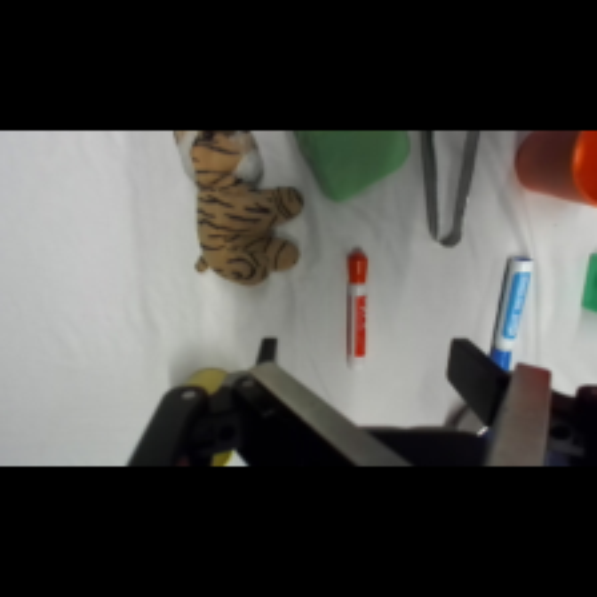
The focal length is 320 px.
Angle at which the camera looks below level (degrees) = 72
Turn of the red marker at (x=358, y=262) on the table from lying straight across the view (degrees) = 87
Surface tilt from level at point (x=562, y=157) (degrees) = 82
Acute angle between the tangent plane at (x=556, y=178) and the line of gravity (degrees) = 9
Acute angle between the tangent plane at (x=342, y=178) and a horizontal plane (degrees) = 23
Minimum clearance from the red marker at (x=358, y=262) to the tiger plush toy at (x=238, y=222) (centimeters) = 5
